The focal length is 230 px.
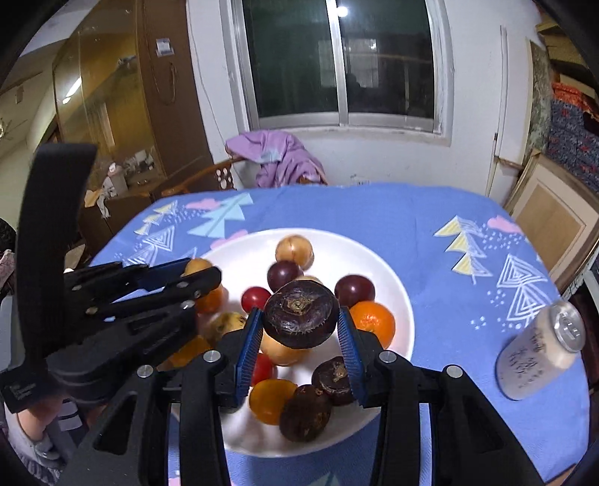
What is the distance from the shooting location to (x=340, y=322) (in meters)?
0.111

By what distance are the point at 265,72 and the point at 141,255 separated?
4.134 ft

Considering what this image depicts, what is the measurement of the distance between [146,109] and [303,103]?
2.784 feet

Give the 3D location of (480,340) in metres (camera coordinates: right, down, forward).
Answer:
(0.191, 0.090, 0.177)

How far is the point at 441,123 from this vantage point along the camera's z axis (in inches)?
36.71

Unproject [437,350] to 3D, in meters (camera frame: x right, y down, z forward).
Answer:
(0.133, 0.093, 0.182)

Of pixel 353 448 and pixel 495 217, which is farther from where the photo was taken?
pixel 495 217

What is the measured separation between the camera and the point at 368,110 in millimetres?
1040

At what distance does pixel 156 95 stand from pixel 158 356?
120.0 cm

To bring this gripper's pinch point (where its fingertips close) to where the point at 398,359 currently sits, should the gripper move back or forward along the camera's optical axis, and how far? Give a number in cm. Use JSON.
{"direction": "back", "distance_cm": 5.7}

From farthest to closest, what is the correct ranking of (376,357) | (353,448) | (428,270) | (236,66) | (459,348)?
(236,66), (428,270), (459,348), (353,448), (376,357)

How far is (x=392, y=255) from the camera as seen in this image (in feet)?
0.945

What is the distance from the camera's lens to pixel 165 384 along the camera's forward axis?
6.2 centimetres

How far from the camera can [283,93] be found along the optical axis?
1096mm

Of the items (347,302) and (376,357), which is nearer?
(376,357)

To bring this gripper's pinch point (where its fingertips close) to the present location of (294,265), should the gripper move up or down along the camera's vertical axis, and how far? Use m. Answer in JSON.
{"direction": "up", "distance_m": 0.026}

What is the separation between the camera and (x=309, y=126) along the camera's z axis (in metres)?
1.180

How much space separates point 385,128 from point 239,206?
103.3cm

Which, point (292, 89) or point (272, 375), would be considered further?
point (292, 89)

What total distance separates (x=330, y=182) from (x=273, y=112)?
1.858 feet

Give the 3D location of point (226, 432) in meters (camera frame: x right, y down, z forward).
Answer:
(-0.056, 0.133, 0.128)

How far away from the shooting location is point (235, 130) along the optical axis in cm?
115.9

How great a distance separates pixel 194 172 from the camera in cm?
112.6

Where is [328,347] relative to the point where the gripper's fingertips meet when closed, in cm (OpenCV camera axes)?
(2.4, 4.9, 7.1)

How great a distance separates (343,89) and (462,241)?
3.638ft

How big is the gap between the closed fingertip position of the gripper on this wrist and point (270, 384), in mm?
60

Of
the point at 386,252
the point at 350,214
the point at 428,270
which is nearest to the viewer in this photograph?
the point at 428,270
